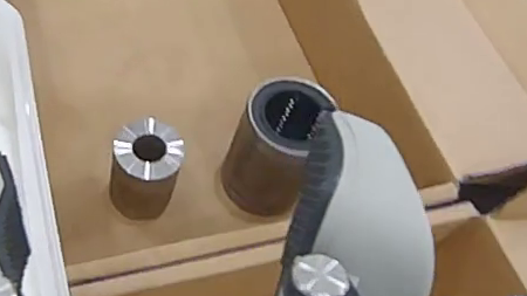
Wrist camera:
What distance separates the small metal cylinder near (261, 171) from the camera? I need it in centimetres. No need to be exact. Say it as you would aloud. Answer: thirty-one centimetres
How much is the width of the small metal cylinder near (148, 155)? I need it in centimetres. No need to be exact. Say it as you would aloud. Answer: four centimetres
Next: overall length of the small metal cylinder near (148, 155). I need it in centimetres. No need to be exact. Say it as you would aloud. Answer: six centimetres
